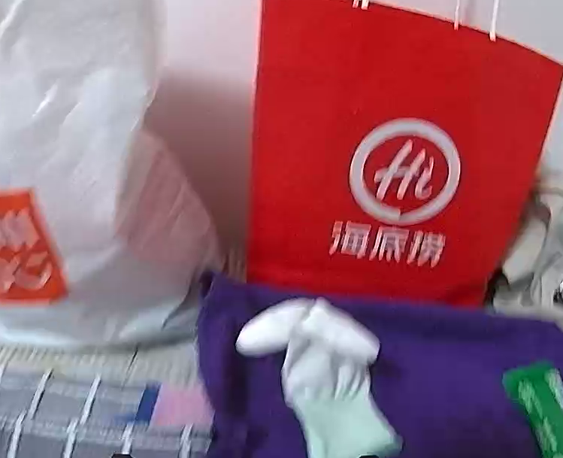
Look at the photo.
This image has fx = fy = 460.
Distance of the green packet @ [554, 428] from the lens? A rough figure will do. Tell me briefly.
33 cm, roughly.

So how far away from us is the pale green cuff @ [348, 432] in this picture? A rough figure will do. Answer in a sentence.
I'd estimate 30 cm.

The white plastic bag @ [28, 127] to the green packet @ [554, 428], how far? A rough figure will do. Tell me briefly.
Straight line: 45 cm.

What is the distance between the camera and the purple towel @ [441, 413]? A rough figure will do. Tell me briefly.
About 34 cm from the camera.

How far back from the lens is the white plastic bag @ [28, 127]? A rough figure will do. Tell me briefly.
22 cm or so.

